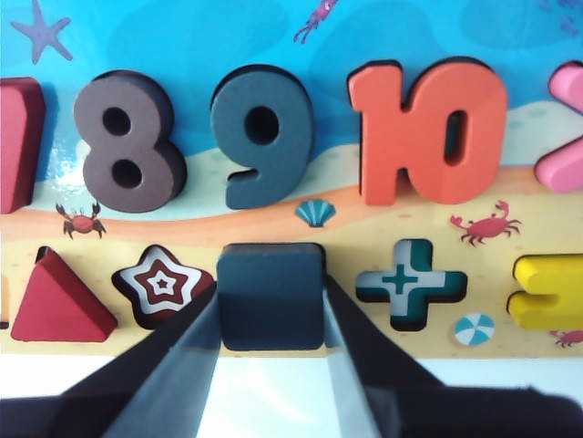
Range to pixel [552, 245]? Round it. Write numbers in words.

Fourteen centimetres

Does pixel [302, 172] appear deeper in the image than pixel [464, 349]? Return a boolean.

False

How far is pixel [567, 100] from me, looking through this camera? Round it. Write numbers in words.

Twelve centimetres

Say how far pixel [302, 172] is from pixel [464, 349]. Round it. Write numbers in words.

Nine centimetres

